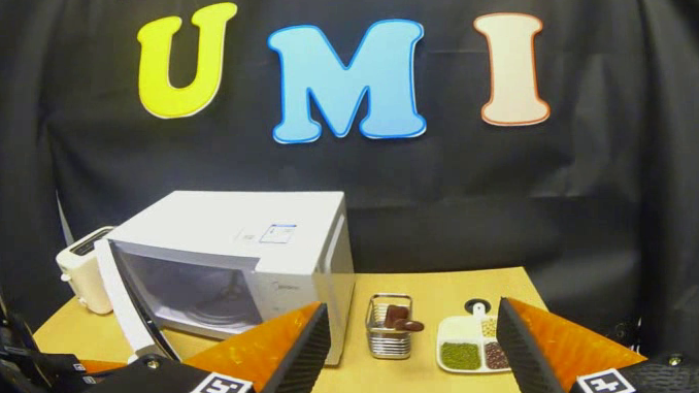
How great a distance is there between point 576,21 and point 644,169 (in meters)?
0.431

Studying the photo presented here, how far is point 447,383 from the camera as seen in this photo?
420 millimetres

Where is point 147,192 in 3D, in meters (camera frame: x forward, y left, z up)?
(0.771, 0.552, -0.002)

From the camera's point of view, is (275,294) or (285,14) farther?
(285,14)

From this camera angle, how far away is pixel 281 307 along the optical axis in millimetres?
447

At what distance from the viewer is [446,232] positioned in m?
0.735

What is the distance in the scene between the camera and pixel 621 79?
505 millimetres

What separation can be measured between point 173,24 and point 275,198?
1.807 feet

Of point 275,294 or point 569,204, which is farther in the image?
point 569,204

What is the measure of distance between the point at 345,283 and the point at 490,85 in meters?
0.555

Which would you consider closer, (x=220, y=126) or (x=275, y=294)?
(x=275, y=294)

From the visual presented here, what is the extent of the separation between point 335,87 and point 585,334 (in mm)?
687

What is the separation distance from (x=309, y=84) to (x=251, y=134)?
0.188 metres

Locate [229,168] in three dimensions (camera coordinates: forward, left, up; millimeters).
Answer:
(754, 292, 69)

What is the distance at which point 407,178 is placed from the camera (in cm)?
71.9

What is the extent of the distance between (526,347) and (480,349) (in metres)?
0.456

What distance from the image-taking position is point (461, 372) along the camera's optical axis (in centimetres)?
43.5

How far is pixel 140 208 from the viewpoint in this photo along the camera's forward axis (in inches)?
31.02

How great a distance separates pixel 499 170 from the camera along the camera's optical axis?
2.214 feet

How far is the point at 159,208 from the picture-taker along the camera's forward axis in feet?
1.964

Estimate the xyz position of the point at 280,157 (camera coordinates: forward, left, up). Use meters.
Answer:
(0.743, 0.160, 0.099)
